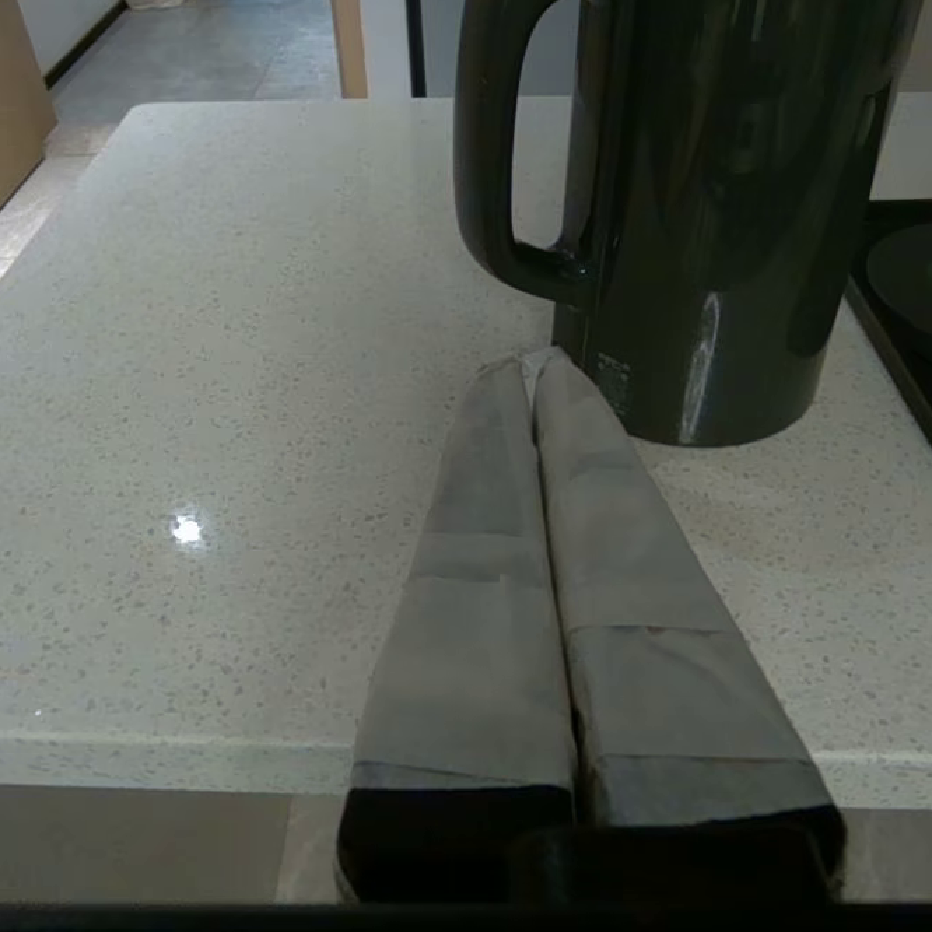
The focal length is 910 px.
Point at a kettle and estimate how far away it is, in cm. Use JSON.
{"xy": [745, 17], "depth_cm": 31.8}
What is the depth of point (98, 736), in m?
0.344
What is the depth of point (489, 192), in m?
0.387
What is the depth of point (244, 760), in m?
0.341
